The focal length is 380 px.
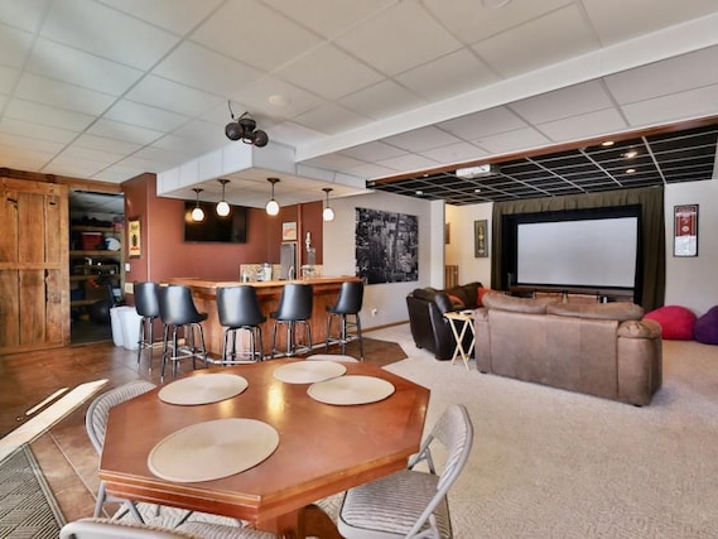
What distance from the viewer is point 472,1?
2048mm

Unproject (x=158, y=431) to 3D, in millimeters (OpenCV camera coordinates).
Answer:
(-705, 567, 1329)

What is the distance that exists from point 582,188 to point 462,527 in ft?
22.8

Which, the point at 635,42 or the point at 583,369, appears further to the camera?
the point at 583,369

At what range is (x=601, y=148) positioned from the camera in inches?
170

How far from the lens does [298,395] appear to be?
166 cm

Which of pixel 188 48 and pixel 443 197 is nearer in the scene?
pixel 188 48

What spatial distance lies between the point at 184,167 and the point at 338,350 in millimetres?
3347

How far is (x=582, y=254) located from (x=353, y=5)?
25.1 feet

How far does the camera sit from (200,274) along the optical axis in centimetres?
636

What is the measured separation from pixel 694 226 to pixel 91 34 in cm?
848

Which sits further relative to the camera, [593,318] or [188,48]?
[593,318]

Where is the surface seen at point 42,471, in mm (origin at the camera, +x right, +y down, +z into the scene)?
(-2000, 1274, 2383)

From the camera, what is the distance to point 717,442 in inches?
108

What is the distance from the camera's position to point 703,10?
2167 millimetres

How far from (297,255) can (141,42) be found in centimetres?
458

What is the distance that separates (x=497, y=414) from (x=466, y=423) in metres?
2.19

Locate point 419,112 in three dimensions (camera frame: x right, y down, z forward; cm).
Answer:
(56, -145, 354)

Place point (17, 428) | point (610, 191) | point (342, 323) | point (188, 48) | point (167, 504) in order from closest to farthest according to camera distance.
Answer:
1. point (167, 504)
2. point (188, 48)
3. point (17, 428)
4. point (342, 323)
5. point (610, 191)

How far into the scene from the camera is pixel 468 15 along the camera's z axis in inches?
85.1

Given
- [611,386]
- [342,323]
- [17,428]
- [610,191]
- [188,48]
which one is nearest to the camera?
[188,48]

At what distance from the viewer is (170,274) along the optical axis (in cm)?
593

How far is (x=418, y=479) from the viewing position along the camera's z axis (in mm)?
1580
